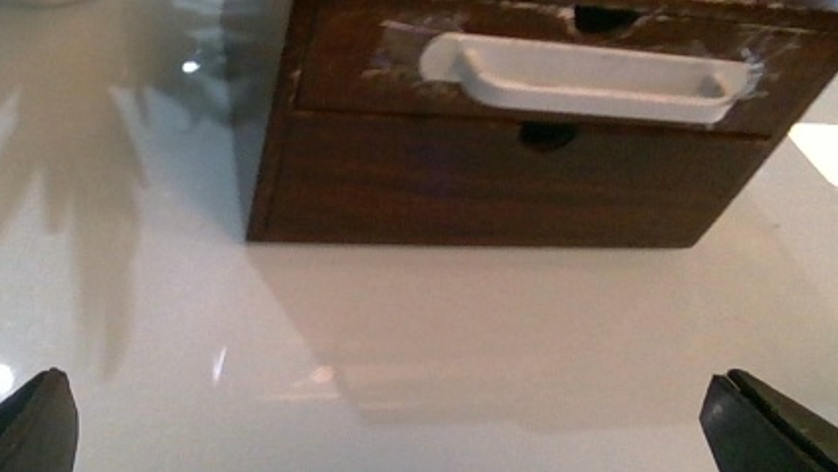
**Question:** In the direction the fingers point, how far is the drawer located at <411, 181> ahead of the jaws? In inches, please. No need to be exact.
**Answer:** 14 in.

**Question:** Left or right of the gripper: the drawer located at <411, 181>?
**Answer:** Right.

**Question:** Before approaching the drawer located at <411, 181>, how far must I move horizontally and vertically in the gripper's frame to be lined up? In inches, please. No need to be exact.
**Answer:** Right 2 in, down 6 in.

